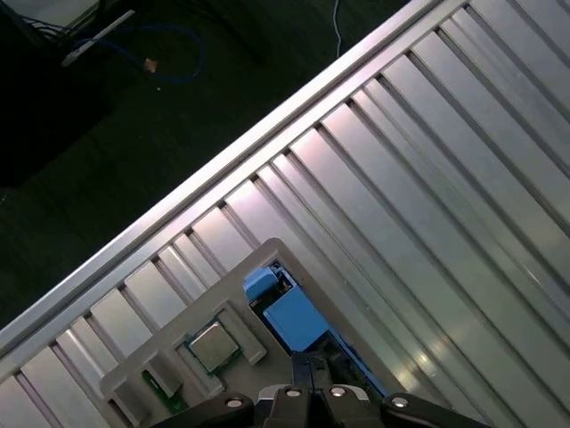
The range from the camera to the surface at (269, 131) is 0.337 m.
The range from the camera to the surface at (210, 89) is 1.159 m.
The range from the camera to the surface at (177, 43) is 1.176 m.
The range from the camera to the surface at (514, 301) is 0.326 m.
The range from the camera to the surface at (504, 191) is 0.334 m.
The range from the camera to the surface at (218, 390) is 0.295 m.
